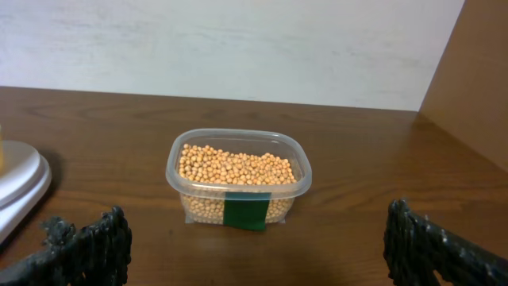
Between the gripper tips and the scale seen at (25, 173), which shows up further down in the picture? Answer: The gripper tips.
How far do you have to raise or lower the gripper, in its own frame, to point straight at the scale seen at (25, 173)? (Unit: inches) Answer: Down by 3.2 inches.
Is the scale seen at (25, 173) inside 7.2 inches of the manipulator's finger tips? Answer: Nope.
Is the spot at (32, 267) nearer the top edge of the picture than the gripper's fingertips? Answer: Nope.
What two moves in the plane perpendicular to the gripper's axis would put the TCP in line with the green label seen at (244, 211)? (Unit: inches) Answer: Left by 0.4 inches, then down by 4.4 inches.
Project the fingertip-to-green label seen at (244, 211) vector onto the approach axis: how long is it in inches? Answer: 5.8 inches.
